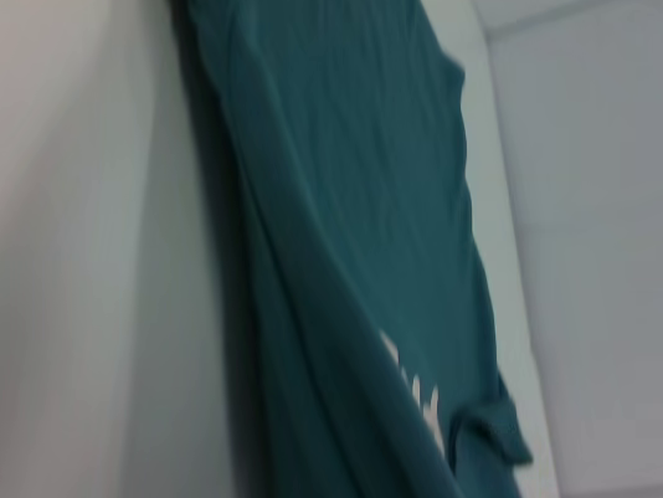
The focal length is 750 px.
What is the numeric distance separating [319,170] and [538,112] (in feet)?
2.798

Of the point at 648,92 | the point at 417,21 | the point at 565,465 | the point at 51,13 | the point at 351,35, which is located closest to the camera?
the point at 51,13

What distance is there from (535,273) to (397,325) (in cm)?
64.6

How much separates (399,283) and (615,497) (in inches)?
21.56

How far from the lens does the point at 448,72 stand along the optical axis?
2.678 feet

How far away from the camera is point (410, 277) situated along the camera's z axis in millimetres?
519

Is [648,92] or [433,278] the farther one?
[648,92]

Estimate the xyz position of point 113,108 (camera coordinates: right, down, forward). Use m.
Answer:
(-0.074, -0.048, 0.257)

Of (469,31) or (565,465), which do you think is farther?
(469,31)

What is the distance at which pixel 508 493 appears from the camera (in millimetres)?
599

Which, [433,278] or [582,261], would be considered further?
[582,261]

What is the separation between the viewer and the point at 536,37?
1.233m

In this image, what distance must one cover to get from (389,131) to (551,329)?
554 mm

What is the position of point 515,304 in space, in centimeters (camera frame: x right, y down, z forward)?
(22.8, 6.9, 94.9)

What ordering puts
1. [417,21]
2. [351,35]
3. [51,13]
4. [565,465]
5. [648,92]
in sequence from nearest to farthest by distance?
1. [51,13]
2. [351,35]
3. [417,21]
4. [565,465]
5. [648,92]

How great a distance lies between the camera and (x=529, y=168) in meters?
1.143

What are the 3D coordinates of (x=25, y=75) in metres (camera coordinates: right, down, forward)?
(-0.090, -0.051, 0.221)

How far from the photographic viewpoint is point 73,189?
0.758ft

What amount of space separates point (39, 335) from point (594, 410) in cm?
85.8

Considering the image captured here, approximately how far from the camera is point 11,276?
0.664 feet

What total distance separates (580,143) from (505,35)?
0.251m

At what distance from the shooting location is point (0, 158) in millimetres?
206

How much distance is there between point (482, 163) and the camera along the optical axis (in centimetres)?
95.4
